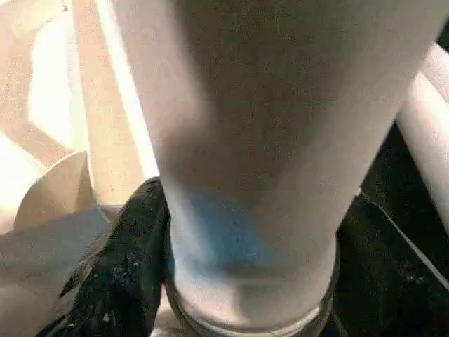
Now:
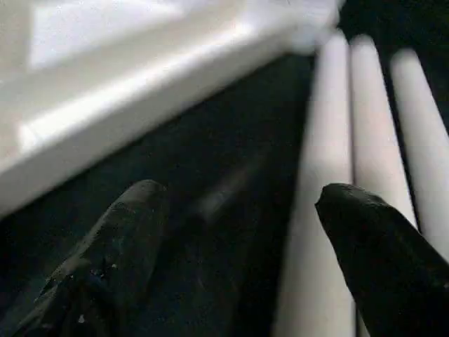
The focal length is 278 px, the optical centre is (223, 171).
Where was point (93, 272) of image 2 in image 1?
on the gripper
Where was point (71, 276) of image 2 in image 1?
on the gripper
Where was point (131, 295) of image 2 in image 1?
on the gripper
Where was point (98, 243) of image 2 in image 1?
on the gripper
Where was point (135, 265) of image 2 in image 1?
on the gripper
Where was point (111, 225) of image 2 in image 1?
on the gripper
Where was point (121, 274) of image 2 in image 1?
on the gripper
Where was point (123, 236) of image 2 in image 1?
on the gripper
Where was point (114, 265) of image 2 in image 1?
on the gripper
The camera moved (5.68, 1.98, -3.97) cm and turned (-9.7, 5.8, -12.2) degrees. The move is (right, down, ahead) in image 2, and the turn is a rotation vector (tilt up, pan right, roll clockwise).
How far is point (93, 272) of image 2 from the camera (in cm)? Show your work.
Same point in image 1: it moves with the camera, so can't triangulate
Depth ≈ 5.6 cm
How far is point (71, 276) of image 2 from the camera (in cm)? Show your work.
Same point in image 1: it moves with the camera, so can't triangulate
Depth ≈ 5.4 cm
